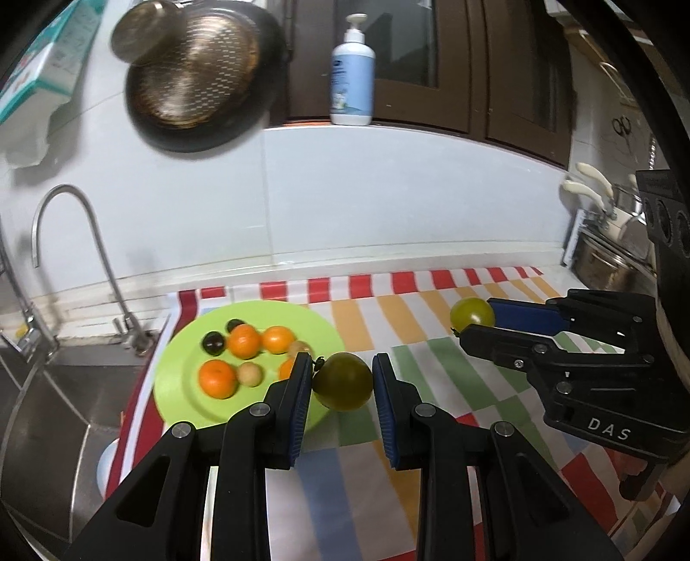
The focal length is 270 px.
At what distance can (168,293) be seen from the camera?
0.356 meters

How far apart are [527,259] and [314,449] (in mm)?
571

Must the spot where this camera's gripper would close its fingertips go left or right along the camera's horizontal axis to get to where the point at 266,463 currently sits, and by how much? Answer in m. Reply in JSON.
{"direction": "left", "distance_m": 0.022}

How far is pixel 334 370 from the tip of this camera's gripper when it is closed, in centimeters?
1.9

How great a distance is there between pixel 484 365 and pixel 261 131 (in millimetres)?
407

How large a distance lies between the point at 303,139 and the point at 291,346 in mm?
261

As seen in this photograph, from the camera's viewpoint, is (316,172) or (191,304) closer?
(316,172)

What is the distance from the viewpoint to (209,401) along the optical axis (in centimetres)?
23.1

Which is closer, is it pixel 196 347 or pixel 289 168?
pixel 196 347

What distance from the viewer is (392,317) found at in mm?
362

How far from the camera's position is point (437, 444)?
0.203ft

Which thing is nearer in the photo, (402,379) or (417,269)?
(402,379)

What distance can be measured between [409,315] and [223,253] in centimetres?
28.8

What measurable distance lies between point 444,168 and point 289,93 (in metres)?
0.271

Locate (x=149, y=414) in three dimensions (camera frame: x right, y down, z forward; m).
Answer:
(-0.208, 0.131, 0.209)

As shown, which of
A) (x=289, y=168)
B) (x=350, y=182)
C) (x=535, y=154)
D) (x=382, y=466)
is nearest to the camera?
(x=382, y=466)

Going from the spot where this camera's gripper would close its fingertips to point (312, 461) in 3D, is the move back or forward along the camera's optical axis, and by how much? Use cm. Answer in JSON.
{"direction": "forward", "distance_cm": 6.1}

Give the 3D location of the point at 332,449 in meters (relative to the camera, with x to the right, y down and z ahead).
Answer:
(-0.008, 0.136, 0.203)

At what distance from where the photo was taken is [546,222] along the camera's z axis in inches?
18.61

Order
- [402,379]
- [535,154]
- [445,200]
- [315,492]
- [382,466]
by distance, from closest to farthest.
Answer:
[315,492] < [382,466] < [402,379] < [445,200] < [535,154]

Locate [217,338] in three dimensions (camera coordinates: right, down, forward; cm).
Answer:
(-14.4, 5.2, 28.0)

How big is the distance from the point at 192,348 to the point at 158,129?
0.915ft

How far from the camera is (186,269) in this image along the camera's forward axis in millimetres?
363

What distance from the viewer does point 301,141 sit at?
1.007 feet

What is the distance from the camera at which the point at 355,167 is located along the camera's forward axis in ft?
1.123

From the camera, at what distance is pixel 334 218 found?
378mm

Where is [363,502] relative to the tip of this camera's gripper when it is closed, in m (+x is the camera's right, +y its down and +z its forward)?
(0.017, 0.130, 0.030)
